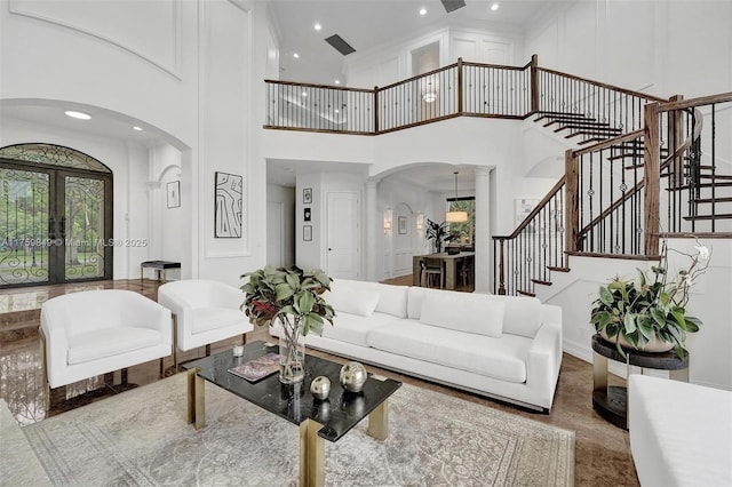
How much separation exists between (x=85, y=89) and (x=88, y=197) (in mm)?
4283

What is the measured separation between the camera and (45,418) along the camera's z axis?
7.16 ft

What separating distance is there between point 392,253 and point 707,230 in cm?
615

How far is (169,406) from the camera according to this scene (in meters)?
2.35

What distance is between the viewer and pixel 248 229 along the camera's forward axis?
5.36m

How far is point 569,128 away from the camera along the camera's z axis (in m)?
5.00

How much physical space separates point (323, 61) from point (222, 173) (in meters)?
5.41

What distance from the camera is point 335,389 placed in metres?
1.88

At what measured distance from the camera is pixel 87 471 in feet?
5.56

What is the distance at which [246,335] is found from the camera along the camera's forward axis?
13.5ft

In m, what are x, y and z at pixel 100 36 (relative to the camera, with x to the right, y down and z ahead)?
(-2.93, -2.29, 3.52)

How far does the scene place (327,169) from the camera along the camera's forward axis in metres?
7.21

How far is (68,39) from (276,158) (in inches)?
119

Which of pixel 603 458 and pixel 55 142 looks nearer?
pixel 603 458

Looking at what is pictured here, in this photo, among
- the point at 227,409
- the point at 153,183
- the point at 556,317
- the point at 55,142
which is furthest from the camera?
the point at 153,183

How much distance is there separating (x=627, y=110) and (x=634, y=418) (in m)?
4.93

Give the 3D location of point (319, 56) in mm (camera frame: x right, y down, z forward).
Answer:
(-1219, -4921, 8414)

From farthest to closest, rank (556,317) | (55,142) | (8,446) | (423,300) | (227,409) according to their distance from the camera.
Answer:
(55,142) → (423,300) → (556,317) → (227,409) → (8,446)

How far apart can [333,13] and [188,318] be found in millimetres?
6707

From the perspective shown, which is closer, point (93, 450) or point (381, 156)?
point (93, 450)

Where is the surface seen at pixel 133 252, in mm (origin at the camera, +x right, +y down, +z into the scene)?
(-5215, 192, 7164)

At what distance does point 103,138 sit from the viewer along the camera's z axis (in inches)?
268

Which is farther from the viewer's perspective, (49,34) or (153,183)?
(153,183)
